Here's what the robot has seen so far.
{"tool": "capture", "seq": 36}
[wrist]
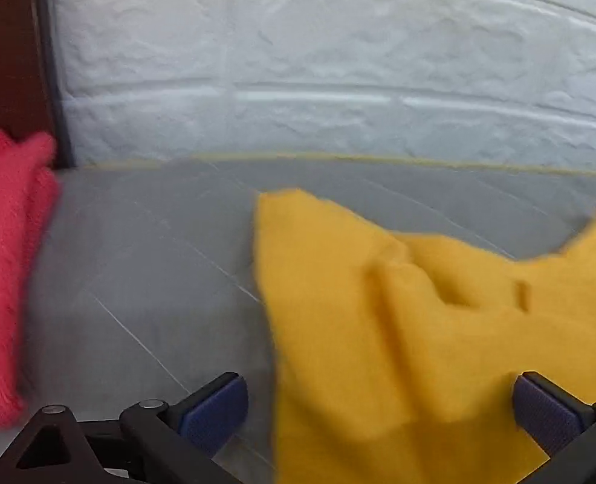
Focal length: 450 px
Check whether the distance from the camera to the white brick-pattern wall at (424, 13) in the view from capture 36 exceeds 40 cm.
No
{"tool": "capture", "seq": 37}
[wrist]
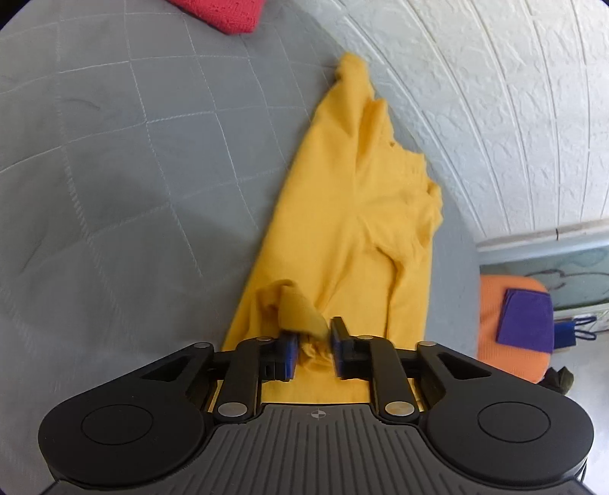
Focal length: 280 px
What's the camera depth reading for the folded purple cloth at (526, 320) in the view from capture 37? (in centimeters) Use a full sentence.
The z-distance from the camera to the folded purple cloth at (526, 320) in the view from capture 37 is 63.3 cm.
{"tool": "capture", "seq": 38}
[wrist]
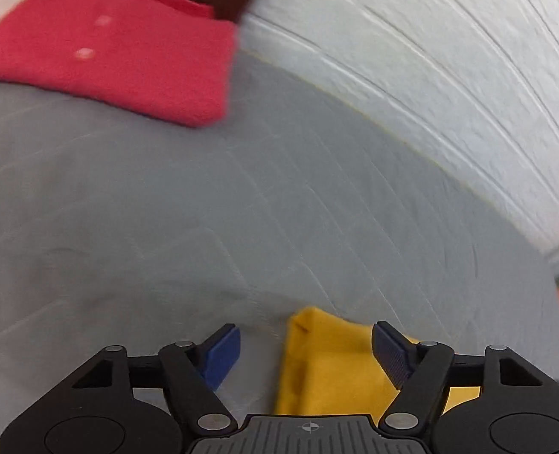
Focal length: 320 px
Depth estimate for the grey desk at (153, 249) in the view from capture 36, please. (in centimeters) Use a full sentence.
The z-distance from the camera to the grey desk at (153, 249) in the view from capture 36 is 23.6 cm.
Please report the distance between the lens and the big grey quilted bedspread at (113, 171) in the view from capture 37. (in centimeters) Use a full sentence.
Relative to the camera, the big grey quilted bedspread at (113, 171) in the view from capture 37 sits at a depth of 10.8 cm.
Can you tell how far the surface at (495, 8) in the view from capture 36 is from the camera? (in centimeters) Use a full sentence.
The surface at (495, 8) in the view from capture 36 has a depth from the camera of 22.4 cm.
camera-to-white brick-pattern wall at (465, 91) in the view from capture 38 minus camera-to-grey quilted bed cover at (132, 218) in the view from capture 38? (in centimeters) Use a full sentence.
The range offset of the white brick-pattern wall at (465, 91) in the view from capture 38 beyond the grey quilted bed cover at (132, 218) in the view from capture 38 is 17.0 cm.
